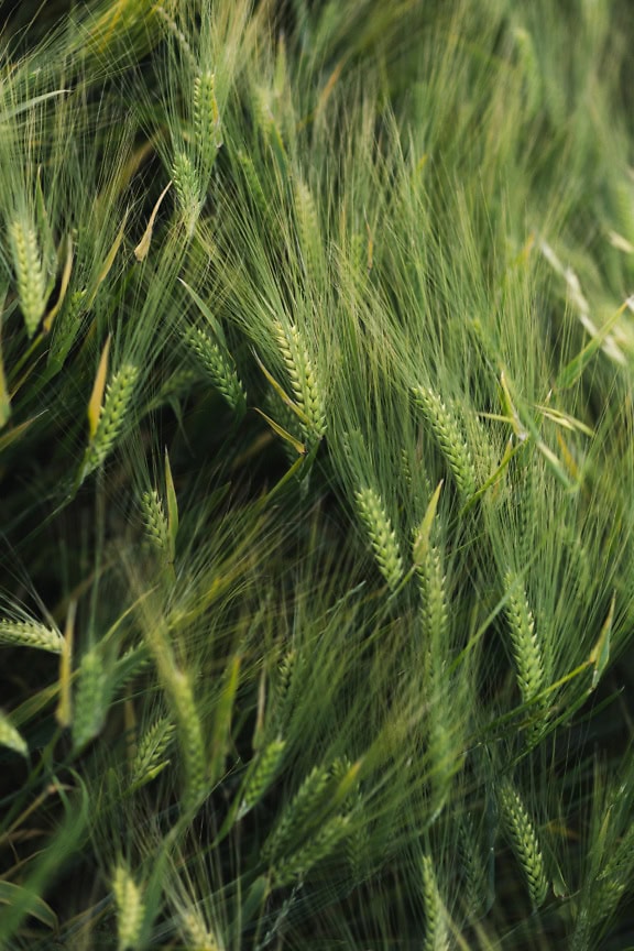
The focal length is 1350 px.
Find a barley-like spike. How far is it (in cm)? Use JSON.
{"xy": [524, 642], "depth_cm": 70.5}
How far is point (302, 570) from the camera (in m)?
0.76
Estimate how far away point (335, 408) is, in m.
0.72
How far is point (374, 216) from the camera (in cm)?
80.1
